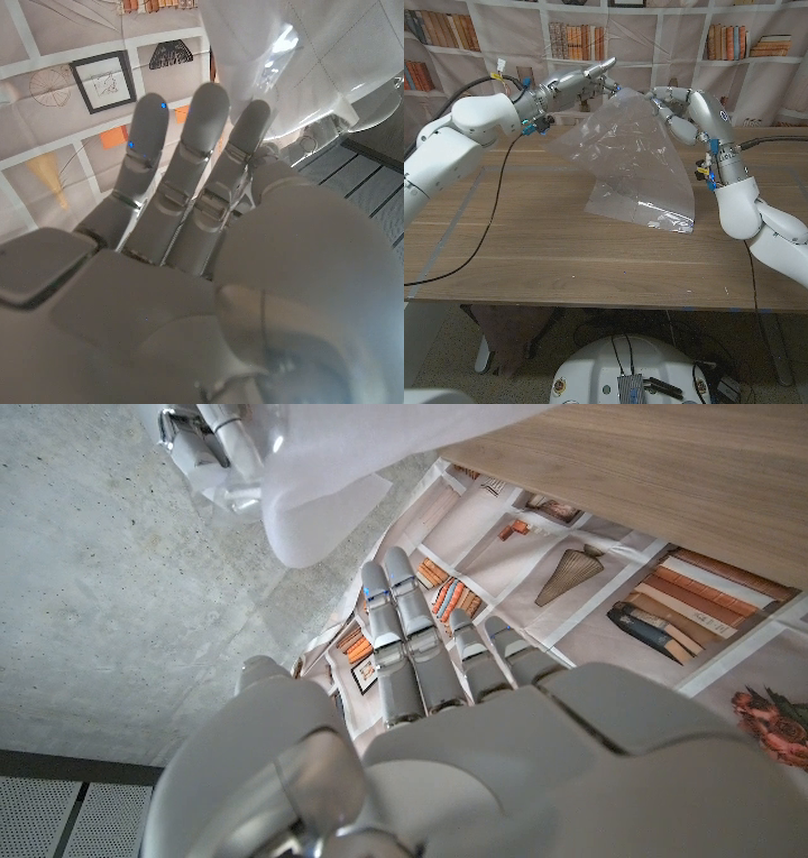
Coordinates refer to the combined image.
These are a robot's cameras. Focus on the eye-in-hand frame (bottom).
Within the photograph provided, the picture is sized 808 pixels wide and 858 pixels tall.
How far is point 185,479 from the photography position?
2.311 ft

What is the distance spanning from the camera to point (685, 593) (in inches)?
16.34

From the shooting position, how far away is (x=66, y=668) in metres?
0.82

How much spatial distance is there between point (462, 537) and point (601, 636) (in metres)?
0.44

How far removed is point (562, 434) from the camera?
1.494ft

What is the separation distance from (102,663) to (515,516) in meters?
1.25

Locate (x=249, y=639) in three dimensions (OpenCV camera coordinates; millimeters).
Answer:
(-531, 3, 1003)

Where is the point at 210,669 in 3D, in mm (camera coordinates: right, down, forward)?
(-671, 102, 1003)

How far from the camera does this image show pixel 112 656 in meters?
0.85

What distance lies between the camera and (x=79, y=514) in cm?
66.1

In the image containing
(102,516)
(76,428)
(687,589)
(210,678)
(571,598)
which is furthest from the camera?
(210,678)

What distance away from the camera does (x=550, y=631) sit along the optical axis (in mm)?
517

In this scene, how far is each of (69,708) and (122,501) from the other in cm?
65.7

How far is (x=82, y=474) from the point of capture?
0.63 m

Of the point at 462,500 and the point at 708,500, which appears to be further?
the point at 462,500

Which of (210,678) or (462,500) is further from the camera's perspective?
(210,678)

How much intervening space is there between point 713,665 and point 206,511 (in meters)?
1.06
